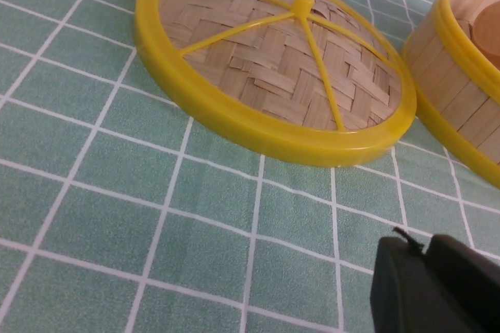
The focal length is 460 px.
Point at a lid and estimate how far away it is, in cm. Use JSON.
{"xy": [284, 59], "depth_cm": 30.4}
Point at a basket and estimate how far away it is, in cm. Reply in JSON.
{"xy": [460, 96], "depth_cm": 34.2}
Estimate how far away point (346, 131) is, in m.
0.295
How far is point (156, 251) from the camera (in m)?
0.217
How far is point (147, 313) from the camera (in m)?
0.197
